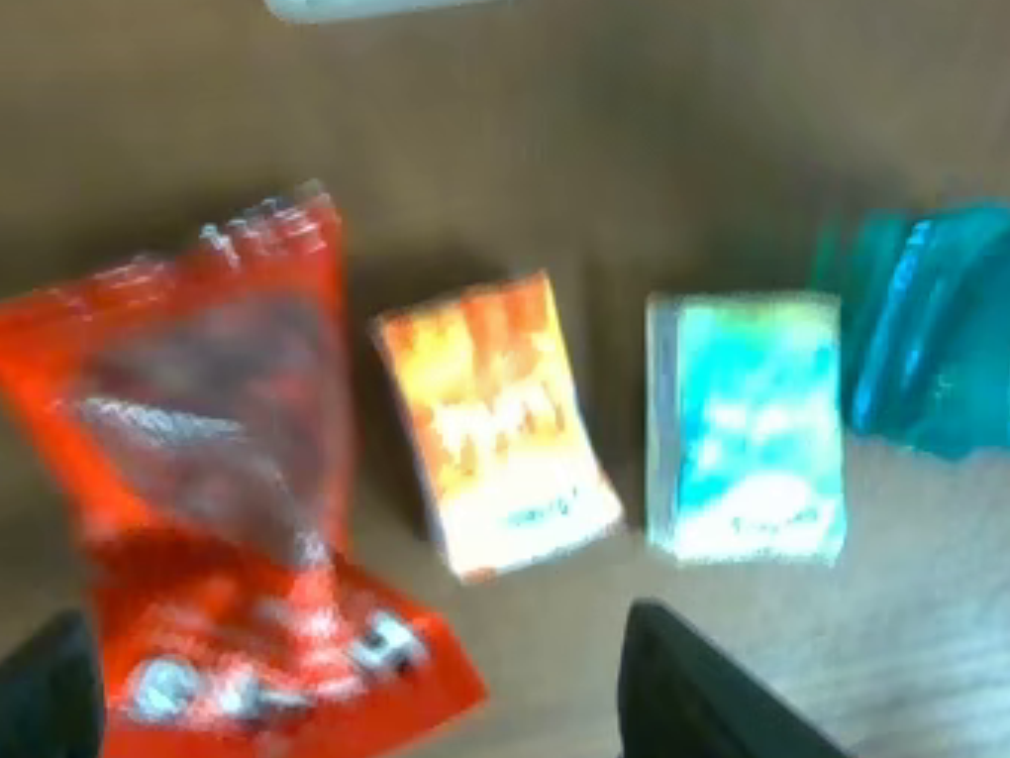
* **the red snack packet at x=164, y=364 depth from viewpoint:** 9.7 inches
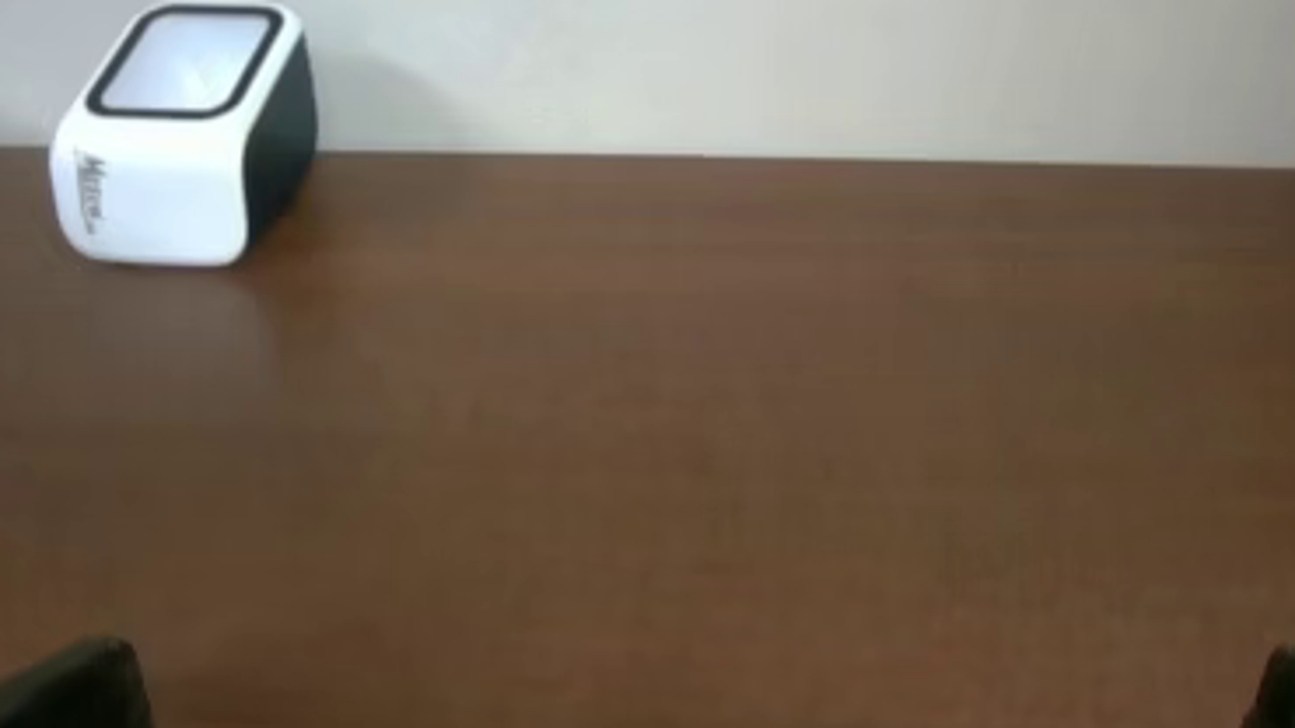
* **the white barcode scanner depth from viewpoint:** 19.5 inches
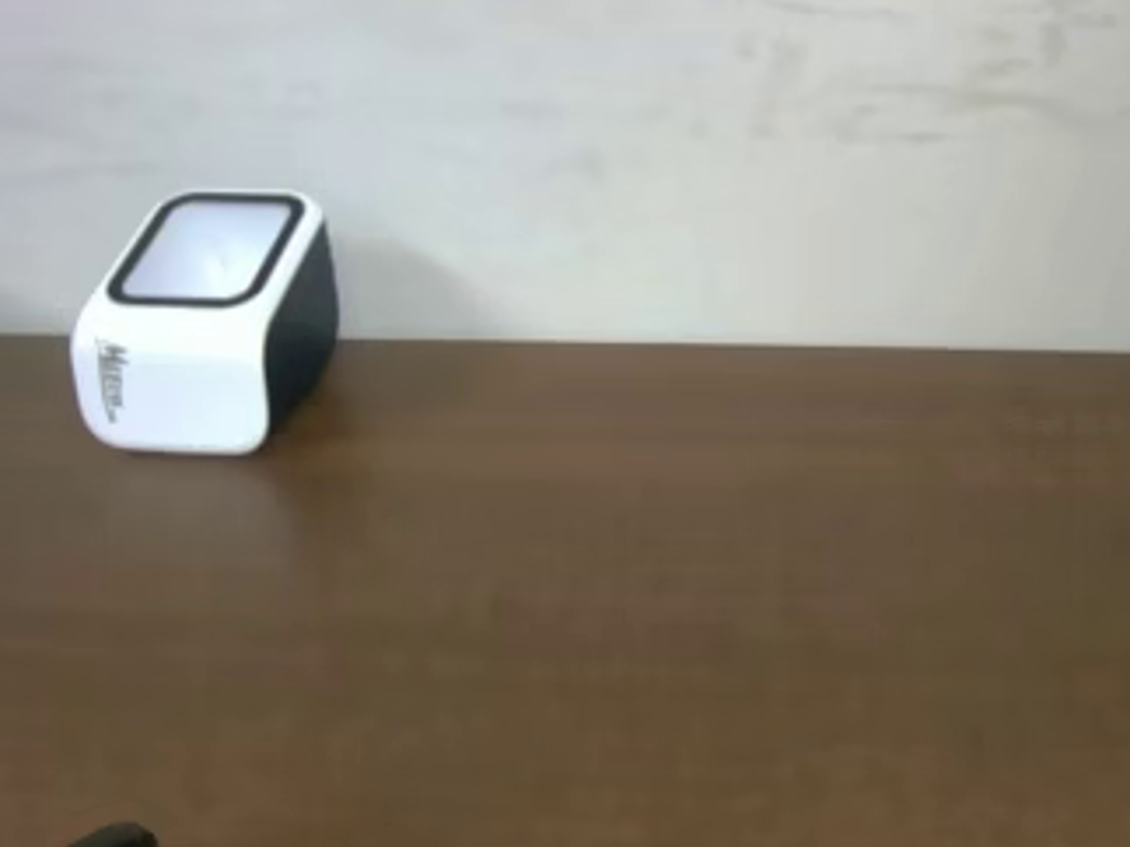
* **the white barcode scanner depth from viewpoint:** 19.5 inches
